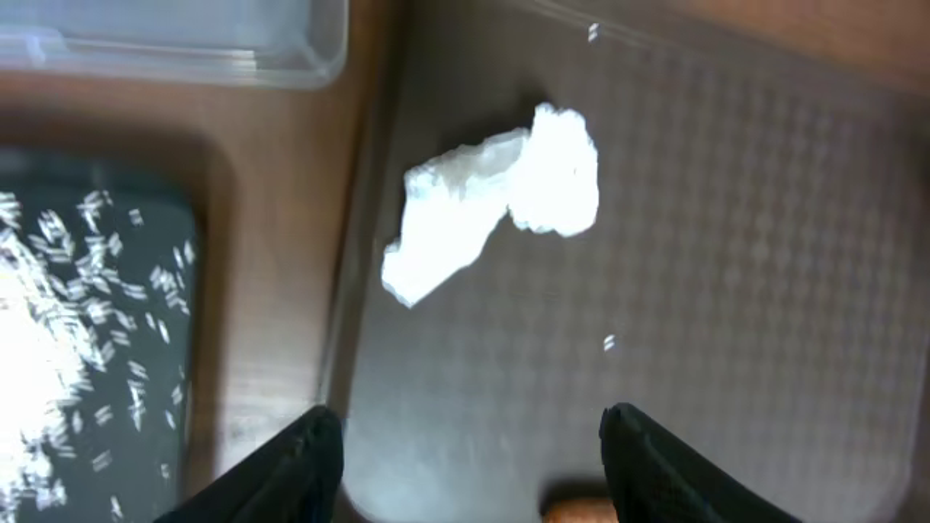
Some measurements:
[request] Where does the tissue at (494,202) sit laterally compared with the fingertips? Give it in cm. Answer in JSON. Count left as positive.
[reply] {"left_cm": -1.2}
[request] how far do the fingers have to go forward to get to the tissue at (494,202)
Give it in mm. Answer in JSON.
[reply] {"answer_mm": 126}
